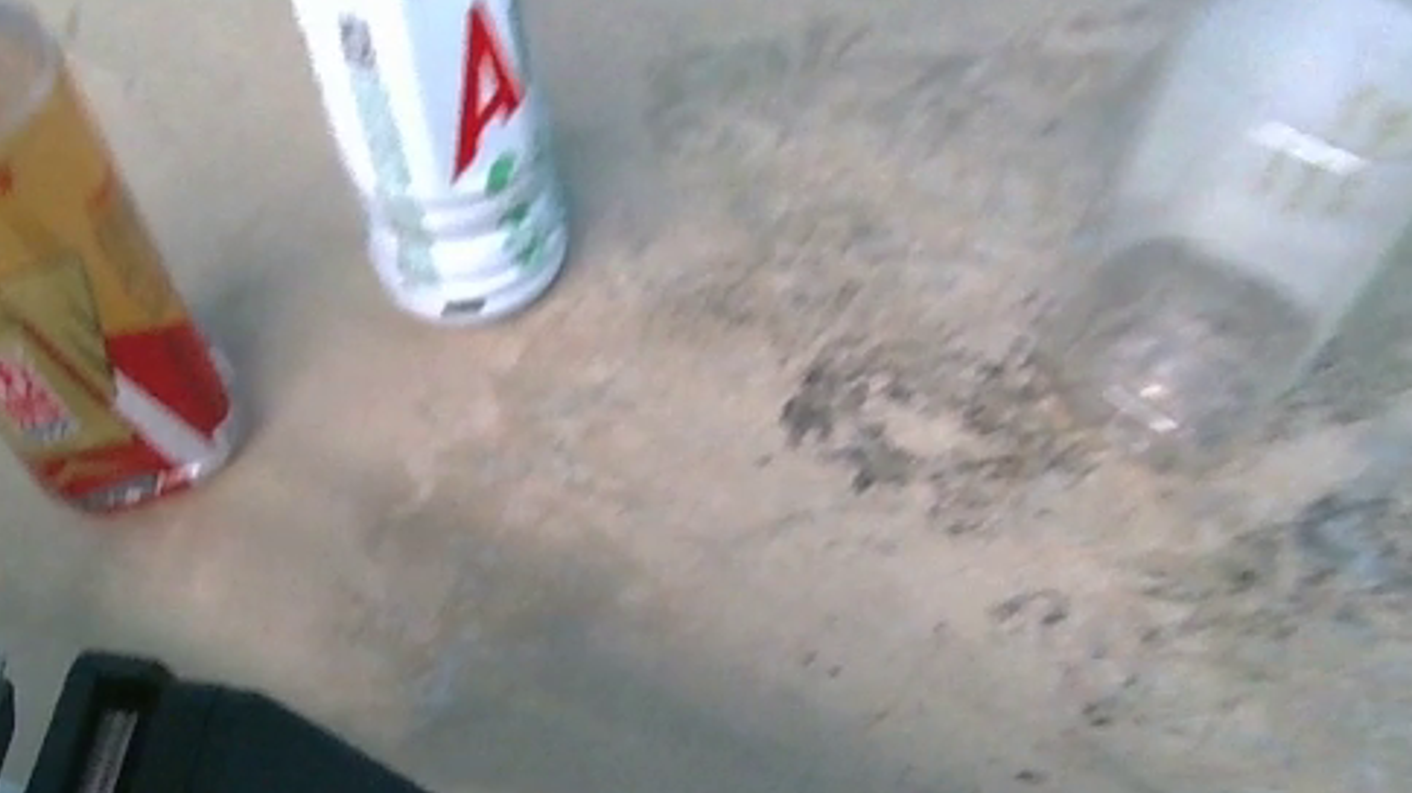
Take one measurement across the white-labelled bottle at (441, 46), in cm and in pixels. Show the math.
Actual size ≈ 5.7 cm
Endpoints: (316, 73), (521, 30)
Size in the image = √((521 - 316)² + (73 - 30)²) = 209 px
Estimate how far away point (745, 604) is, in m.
0.32
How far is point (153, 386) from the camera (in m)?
0.32
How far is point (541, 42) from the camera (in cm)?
46.2
